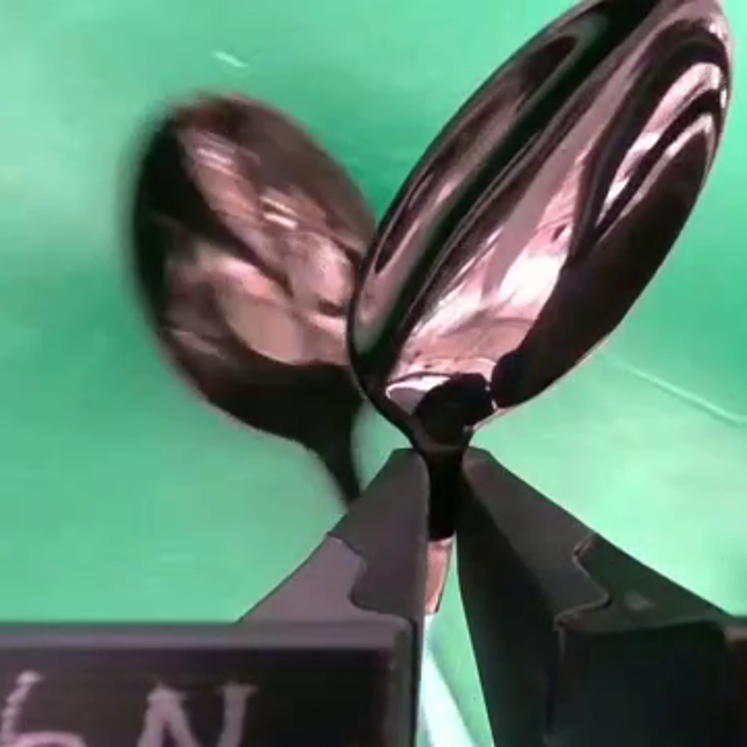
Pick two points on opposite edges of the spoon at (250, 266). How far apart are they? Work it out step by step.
True size ~ 5.4 cm
Endpoints: (243, 421), (258, 102)
Apparent size = sqrt((258 - 243)**2 + (421 - 102)**2) = 319 px
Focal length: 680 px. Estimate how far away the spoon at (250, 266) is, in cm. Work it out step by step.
Depth = focal length * true size / apparent size = 680 * 5.4 / 319 = 11.5 cm
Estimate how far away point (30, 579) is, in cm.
13.4
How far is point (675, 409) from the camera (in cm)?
14.3
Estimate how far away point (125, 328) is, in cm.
12.3
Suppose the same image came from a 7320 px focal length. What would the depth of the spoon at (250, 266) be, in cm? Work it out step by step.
Depth = focal length * true size / apparent size = 7320 * 5.4 / 319 = 123.9 cm
